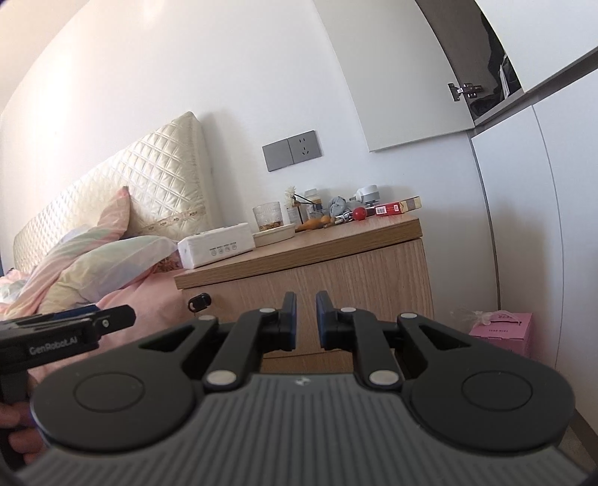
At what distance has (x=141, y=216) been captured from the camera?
2.670 ft

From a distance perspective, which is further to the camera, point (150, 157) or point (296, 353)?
point (150, 157)

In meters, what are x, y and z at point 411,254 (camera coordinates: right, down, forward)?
(0.147, 0.031, 0.359)

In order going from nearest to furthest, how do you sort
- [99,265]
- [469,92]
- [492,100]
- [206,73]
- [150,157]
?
[99,265] < [492,100] < [469,92] < [150,157] < [206,73]

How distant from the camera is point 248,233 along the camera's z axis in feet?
1.817

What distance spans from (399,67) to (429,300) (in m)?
0.720

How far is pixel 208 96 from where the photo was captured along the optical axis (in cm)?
87.8

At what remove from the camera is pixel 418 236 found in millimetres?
351

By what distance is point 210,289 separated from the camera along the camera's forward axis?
43.8 centimetres

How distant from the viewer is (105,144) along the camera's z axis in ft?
3.221

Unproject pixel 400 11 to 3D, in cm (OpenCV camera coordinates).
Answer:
(32.8, -75.6, 68.3)

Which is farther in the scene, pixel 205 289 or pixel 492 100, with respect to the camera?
pixel 492 100

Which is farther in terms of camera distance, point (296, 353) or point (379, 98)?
point (379, 98)

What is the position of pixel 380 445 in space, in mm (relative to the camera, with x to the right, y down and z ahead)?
(13, 37, 36)

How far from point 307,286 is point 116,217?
2.380 ft

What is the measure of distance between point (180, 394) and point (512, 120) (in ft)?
2.311

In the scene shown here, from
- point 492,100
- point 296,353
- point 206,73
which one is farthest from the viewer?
point 206,73

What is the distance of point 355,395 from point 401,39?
977 millimetres

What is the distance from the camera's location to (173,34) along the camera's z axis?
34.21 inches

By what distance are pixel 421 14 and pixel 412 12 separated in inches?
1.21

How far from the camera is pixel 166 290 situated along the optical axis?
0.550 m

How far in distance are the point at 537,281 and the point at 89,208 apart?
4.997ft

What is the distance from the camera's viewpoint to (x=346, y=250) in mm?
374
